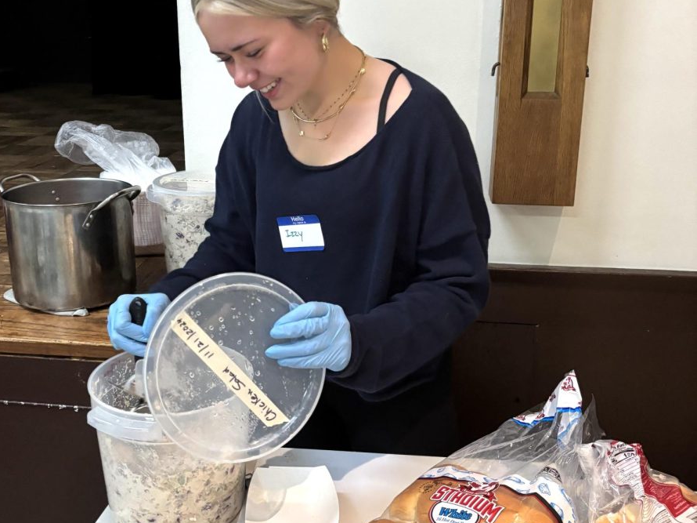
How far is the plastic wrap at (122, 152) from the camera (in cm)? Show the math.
Edges: (59, 129), (173, 172)
Actual size: about 27.9 cm
Apparent size = sqrt((173 - 59)^2 + (172 - 129)^2) = 122 px
Focal length: about 860 px
Depth = focal length * actual size / apparent size = 860 * 27.9 / 122 = 196.7 cm
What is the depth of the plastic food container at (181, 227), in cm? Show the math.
Edges: (180, 171), (180, 268)
Actual size: about 19.8 cm
Apparent size = 268 - 171 = 97 px
Depth = focal length * actual size / apparent size = 860 * 19.8 / 97 = 175.5 cm
